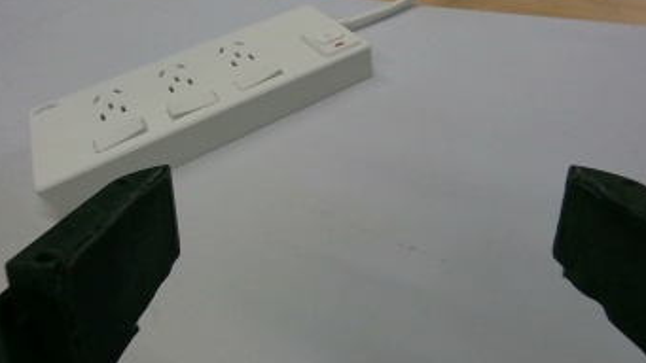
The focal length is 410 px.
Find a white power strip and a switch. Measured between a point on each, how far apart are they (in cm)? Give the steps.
White power strip: pixel (163, 112), depth: about 24.5 cm
Switch: pixel (131, 129), depth: about 23.3 cm
Difference across the image: about 1.8 cm
Depth difference = 24.5 - 23.3 = 1.2 cm
Distance = sqrt(difference across the image^2 + depth difference^2) = sqrt(1.8^2 + 1.2^2) = 2.2 cm
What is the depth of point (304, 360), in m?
0.157
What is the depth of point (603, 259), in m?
0.078
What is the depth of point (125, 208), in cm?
7.2
